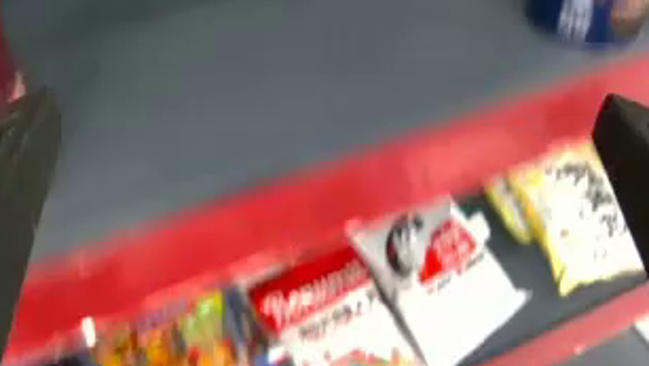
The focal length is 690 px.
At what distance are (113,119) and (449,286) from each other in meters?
0.486

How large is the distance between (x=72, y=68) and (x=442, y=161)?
20.1 cm

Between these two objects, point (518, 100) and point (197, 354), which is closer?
point (518, 100)

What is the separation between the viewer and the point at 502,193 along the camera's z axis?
0.835 metres

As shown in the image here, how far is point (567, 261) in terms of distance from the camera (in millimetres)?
774

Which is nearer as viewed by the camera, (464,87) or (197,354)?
(464,87)

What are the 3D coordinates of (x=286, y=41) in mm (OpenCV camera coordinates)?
(-20, -79, 380)

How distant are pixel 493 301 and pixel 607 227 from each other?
0.176 meters

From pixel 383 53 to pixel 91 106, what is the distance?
158 mm

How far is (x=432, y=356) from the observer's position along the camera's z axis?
2.316ft

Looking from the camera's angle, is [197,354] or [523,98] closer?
[523,98]

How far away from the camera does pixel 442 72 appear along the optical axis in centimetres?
36.5

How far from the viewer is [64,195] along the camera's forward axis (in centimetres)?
30.0

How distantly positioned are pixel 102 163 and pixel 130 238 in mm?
46

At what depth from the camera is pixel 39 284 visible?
10.87 inches

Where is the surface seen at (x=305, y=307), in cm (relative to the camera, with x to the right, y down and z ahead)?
(-1.7, 12.5, 69.2)

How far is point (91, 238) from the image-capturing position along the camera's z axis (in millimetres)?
286

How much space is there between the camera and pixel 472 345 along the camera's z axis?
0.718 meters

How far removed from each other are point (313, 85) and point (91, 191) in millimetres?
125

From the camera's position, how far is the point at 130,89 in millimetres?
348

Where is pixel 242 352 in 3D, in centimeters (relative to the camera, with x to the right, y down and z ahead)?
(-7.9, 16.4, 67.0)
